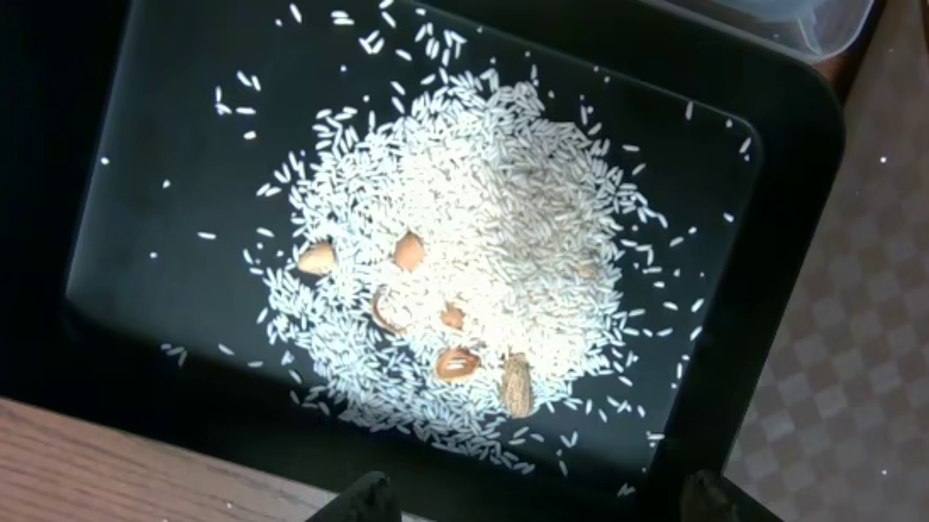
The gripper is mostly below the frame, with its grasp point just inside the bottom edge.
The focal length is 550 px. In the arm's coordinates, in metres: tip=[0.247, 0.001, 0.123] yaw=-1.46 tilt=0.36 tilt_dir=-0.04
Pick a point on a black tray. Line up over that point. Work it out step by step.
Black tray: at (75, 363)
Spot straight below the gripper: (514, 357)
Offset right in the picture ≈ -0.170 m
Offset up in the picture ≈ -0.003 m
Picture right, in the arm's axes = (cos(yaw), sin(yaw)) = (cos(-1.46), sin(-1.46)) = (0.111, -0.994)
Picture up, in the arm's axes = (-sin(yaw), cos(yaw)) = (0.994, 0.111)
Move = offset right × picture right + offset up × picture up = -0.170 × (0.111, -0.994) + (-0.003) × (0.994, 0.111) = (-0.022, 0.169) m
New position = tip + move = (0.247, 0.001) + (-0.022, 0.169) = (0.225, 0.170) m
Distance to move = √((-0.022)² + 0.169²) = 0.170 m
Lined up to begin with (within 0.02 m)? 0.170 ≥ 0.02, so no
